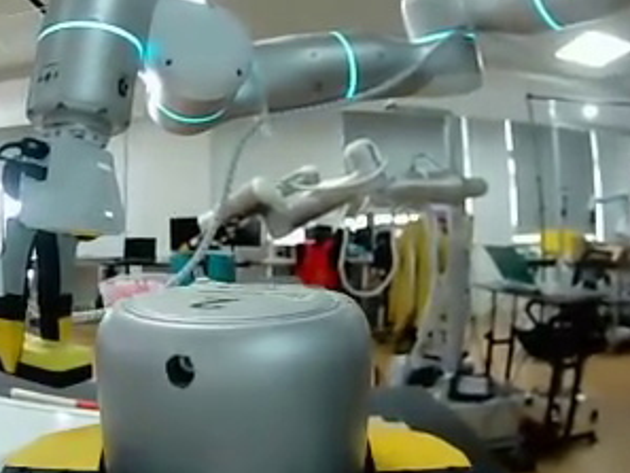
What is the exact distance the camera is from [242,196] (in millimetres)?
1462

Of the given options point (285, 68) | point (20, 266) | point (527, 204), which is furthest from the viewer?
point (527, 204)

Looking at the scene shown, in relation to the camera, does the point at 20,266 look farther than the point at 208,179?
No

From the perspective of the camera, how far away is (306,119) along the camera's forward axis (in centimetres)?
513.5

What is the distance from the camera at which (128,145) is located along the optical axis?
4.757m

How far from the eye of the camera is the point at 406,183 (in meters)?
1.783

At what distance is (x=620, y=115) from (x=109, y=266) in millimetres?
5959

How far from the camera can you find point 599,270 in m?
2.119

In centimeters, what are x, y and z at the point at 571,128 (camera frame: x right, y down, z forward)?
(289.6, -117.0, 431.6)

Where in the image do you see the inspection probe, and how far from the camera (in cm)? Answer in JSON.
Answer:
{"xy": [236, 457], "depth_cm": 6.6}

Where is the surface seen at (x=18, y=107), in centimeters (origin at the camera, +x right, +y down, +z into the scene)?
(-322.9, -146.4, 402.5)

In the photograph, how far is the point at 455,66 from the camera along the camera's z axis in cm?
56.5

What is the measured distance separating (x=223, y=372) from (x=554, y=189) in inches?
196.79

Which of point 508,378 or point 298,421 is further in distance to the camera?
point 508,378

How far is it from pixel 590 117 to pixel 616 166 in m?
0.620

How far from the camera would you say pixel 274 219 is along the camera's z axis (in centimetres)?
150.5

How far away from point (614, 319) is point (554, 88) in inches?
95.65

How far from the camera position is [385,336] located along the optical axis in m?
4.173
